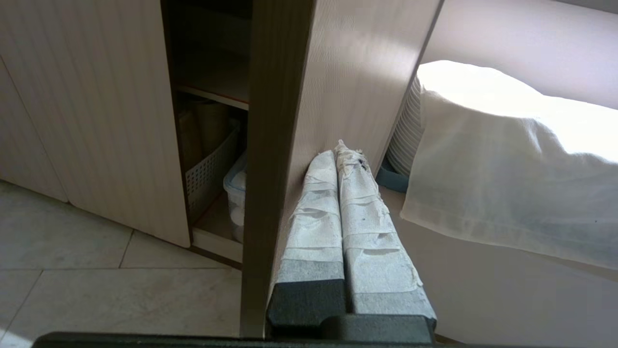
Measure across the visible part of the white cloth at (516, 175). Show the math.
True size ≈ 32.8 cm
Edge pixels: (503, 245), (533, 90)
Size in pixels = √((533 − 503)² + (245 − 90)²) = 158 px
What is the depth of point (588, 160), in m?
0.528
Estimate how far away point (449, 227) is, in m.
0.619
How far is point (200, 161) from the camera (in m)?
0.938
